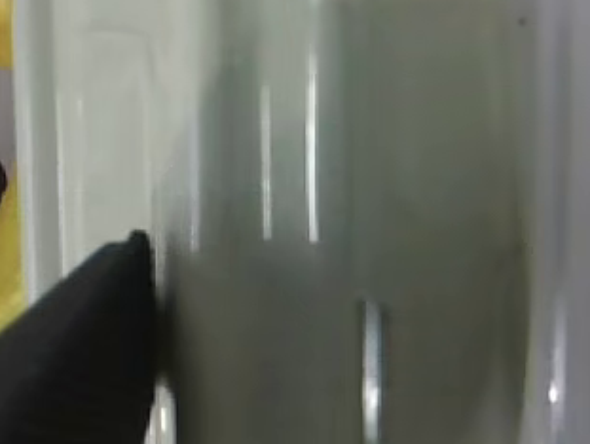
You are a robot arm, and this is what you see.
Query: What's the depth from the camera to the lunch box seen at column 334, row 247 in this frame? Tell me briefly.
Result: About 100 mm.
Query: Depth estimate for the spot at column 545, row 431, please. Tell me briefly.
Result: The depth is 163 mm.
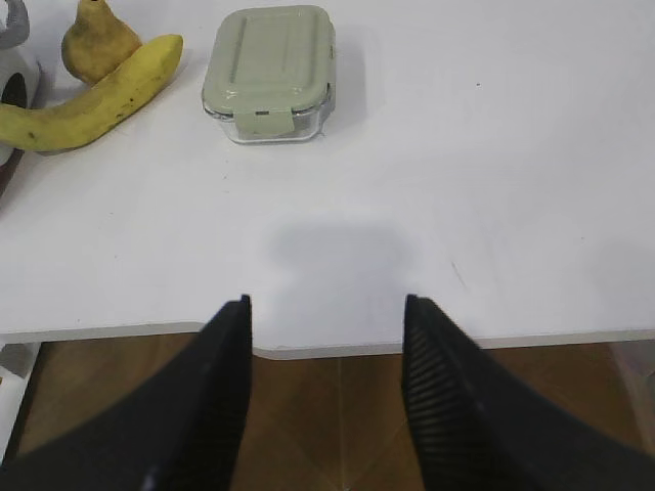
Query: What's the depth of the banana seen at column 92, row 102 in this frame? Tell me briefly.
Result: About 438 mm.
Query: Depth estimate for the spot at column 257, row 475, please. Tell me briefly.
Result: The depth is 1038 mm.
